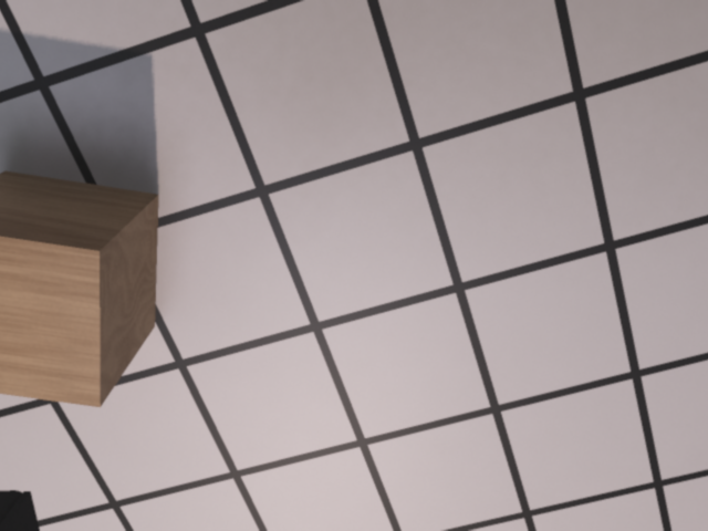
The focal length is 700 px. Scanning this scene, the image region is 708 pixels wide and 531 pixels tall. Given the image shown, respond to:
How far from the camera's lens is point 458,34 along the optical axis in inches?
5.82

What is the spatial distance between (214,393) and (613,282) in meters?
0.106

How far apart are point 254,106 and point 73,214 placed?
44 mm

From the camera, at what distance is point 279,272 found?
0.172m

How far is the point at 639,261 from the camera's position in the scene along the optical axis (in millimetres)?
165

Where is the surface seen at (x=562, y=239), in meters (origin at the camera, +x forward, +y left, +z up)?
(0.164, -0.050, 0.006)

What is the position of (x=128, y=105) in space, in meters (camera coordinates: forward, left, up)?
(0.158, 0.050, 0.035)

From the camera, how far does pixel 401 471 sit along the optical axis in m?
0.194

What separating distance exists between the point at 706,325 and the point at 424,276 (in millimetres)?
72

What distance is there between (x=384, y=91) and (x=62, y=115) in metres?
0.072

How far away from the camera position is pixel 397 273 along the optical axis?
0.170 m

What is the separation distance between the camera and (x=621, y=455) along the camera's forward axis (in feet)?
0.616

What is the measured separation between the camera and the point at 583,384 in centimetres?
18.0

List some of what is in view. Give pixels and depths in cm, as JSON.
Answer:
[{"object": "cube", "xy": [38, 287], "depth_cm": 13.7}]

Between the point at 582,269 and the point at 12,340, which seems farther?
the point at 582,269

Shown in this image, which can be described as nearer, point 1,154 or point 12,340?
point 12,340

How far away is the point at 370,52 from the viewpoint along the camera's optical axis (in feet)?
0.493
